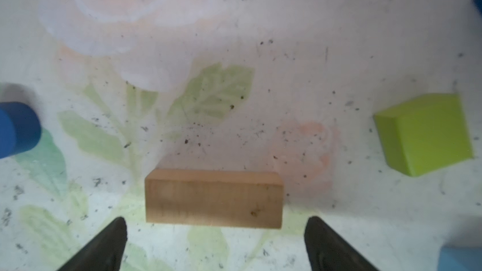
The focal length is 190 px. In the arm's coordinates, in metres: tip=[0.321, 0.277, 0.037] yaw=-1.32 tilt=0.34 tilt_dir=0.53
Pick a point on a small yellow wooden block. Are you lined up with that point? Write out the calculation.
Small yellow wooden block: pixel (237, 199)
Where the gripper would land: (215, 216)
Offset right in the picture: about 0.012 m
Offset up in the picture: about 0.009 m
Picture right, in the arm's axes = (cos(yaw), sin(yaw)) = (cos(-1.32), sin(-1.32)) = (0.248, -0.969)
Picture up, in the arm's axes = (-sin(yaw), cos(yaw)) = (0.969, 0.248)
Move = offset right * picture right + offset up * picture up = 0.012 * (0.248, -0.969) + 0.009 * (0.969, 0.248) = (0.012, -0.009) m
New position = tip + move = (0.321, 0.277) + (0.012, -0.009) = (0.333, 0.268) m
Length of the move = sqrt(0.012^2 + (-0.009)^2) = 0.015 m
Lined up (within 0.02 m)? 0.015 < 0.02, so yes
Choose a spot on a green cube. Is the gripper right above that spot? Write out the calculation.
Green cube: pixel (423, 131)
Where the gripper would land: (215, 216)
Offset right in the picture: about 0.099 m
Offset up in the picture: about 0.045 m
Picture right, in the arm's axes = (cos(yaw), sin(yaw)) = (cos(-1.32), sin(-1.32)) = (0.248, -0.969)
Picture up, in the arm's axes = (-sin(yaw), cos(yaw)) = (0.969, 0.248)
Move = offset right * picture right + offset up * picture up = 0.099 * (0.248, -0.969) + 0.045 * (0.969, 0.248) = (0.068, -0.085) m
New position = tip + move = (0.321, 0.277) + (0.068, -0.085) = (0.389, 0.192) m
Length of the move = sqrt(0.068^2 + (-0.085)^2) = 0.109 m
Lined up (within 0.02 m)? 0.109 >= 0.02, so no
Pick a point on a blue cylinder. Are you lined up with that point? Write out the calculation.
Blue cylinder: pixel (3, 125)
Where the gripper would land: (215, 216)
Offset right in the picture: about -0.117 m
Offset up in the picture: about 0.044 m
Picture right, in the arm's axes = (cos(yaw), sin(yaw)) = (cos(-1.32), sin(-1.32)) = (0.248, -0.969)
Picture up, in the arm's axes = (-sin(yaw), cos(yaw)) = (0.969, 0.248)
Move = offset right * picture right + offset up * picture up = -0.117 * (0.248, -0.969) + 0.044 * (0.969, 0.248) = (0.014, 0.124) m
New position = tip + move = (0.321, 0.277) + (0.014, 0.124) = (0.335, 0.401) m
Length of the move = sqrt(0.014^2 + 0.124^2) = 0.125 m
Lined up (within 0.02 m)? 0.125 >= 0.02, so no
